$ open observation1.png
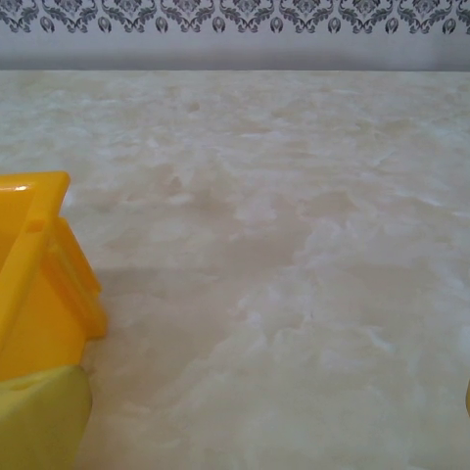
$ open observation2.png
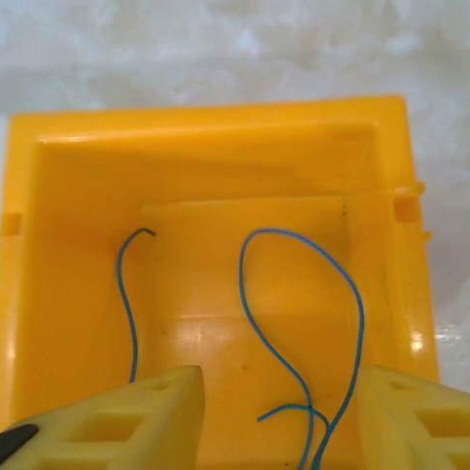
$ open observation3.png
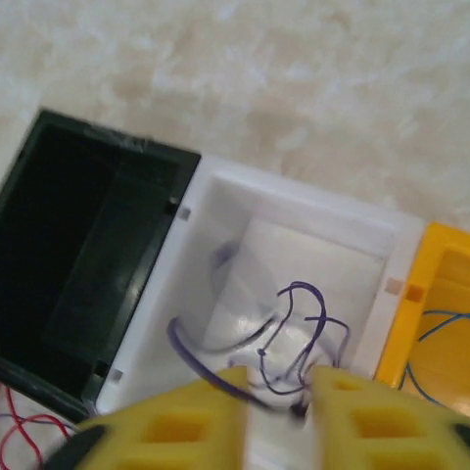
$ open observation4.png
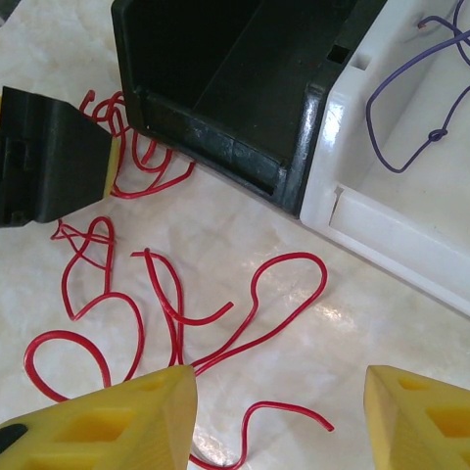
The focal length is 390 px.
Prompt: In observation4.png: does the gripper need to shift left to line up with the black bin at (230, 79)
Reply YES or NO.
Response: YES.

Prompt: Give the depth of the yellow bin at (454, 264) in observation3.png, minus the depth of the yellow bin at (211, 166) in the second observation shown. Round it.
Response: 6 cm.

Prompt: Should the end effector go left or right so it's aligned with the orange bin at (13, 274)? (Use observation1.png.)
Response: Left.

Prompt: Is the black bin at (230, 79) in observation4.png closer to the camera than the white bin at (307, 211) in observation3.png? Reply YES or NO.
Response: NO.

